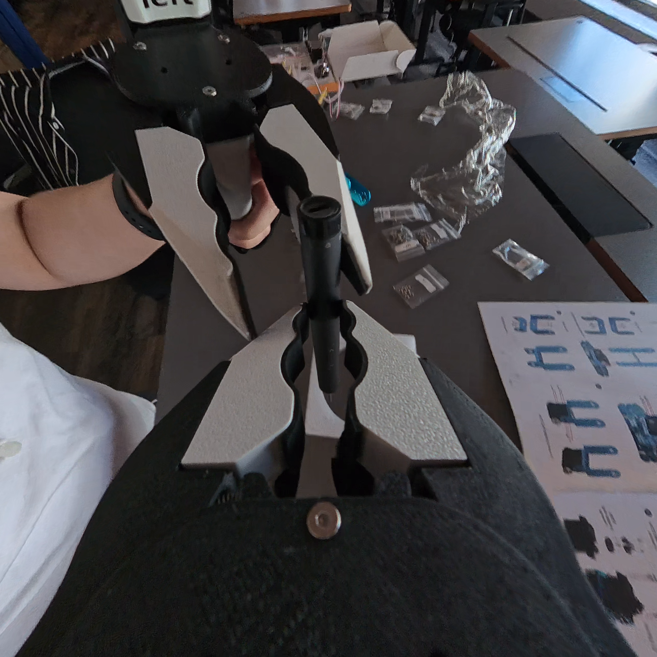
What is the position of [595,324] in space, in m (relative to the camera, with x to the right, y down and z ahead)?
(0.318, -0.005, 0.328)

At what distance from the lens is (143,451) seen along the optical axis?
66mm

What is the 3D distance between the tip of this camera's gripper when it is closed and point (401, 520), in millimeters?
115

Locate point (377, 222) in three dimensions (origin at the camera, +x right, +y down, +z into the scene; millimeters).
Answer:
(76, -164, 425)

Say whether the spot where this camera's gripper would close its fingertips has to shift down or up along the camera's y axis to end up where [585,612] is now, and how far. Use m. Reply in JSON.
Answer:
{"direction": "down", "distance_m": 0.057}

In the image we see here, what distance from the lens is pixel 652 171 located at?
2.01 metres

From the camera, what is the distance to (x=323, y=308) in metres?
0.13

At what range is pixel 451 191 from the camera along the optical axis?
0.45 meters

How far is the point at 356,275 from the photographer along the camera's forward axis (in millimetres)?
119

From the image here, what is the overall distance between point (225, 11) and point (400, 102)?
14.337 ft

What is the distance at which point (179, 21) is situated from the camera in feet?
0.44

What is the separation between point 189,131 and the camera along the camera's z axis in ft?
0.42

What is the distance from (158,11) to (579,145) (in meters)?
0.67

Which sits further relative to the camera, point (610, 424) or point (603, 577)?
point (610, 424)

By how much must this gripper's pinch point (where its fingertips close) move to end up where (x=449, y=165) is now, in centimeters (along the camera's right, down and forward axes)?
(21.3, -27.2, 32.9)

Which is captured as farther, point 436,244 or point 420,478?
point 436,244

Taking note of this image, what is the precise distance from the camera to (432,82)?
624 mm

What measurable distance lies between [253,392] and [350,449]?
0.22m

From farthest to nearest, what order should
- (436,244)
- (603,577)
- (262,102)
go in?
(436,244), (603,577), (262,102)

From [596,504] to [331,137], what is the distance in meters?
0.36

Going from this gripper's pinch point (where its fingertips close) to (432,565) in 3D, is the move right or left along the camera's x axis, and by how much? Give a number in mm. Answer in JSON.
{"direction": "right", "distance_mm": 18}

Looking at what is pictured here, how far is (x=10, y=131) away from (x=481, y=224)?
5.244 feet

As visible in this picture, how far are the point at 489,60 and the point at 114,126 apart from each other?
238.2cm

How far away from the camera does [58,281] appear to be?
313mm

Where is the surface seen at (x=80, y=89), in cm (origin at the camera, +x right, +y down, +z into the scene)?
(-88.2, -85.0, 98.0)

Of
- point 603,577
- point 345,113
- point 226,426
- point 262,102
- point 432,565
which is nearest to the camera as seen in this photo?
point 432,565

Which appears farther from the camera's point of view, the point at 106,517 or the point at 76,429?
the point at 76,429
